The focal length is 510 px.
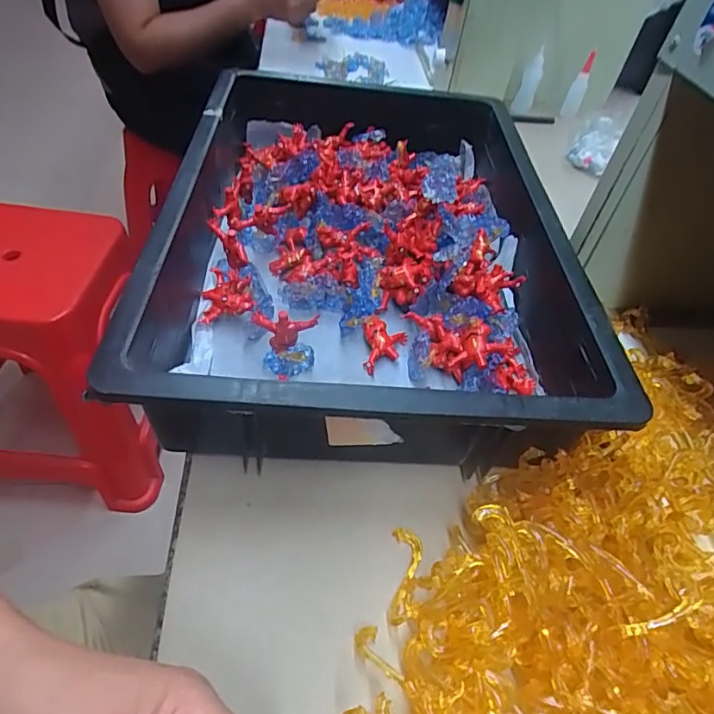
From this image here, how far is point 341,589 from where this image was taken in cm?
29.9

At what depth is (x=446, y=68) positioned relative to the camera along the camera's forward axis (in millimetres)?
734

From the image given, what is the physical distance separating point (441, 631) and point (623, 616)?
91mm

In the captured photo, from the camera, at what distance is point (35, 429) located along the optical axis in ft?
4.420

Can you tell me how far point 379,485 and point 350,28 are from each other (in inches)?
36.93

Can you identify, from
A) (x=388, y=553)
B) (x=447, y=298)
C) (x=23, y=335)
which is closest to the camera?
(x=388, y=553)

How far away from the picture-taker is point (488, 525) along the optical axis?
289mm

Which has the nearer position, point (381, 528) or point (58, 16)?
point (381, 528)

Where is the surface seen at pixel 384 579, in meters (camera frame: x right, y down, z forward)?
(0.016, 0.132, 0.306)

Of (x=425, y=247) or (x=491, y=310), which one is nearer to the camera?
(x=491, y=310)

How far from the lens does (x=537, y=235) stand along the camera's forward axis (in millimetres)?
442

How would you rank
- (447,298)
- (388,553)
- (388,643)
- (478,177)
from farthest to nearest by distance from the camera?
(478,177) → (447,298) → (388,553) → (388,643)

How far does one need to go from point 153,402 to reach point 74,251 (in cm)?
99.2

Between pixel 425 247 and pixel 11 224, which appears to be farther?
pixel 11 224

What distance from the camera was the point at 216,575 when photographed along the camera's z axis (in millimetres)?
296

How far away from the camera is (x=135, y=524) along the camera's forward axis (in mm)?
1072

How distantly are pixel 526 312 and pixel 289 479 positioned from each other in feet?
0.816

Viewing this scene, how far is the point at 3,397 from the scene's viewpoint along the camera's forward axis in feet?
4.381

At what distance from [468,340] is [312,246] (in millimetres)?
170

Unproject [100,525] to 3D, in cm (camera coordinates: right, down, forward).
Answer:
(-53.0, 34.8, 106.2)

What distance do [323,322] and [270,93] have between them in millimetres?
295

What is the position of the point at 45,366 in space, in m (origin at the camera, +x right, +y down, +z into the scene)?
(-0.495, 0.016, 0.816)

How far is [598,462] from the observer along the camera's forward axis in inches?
13.03
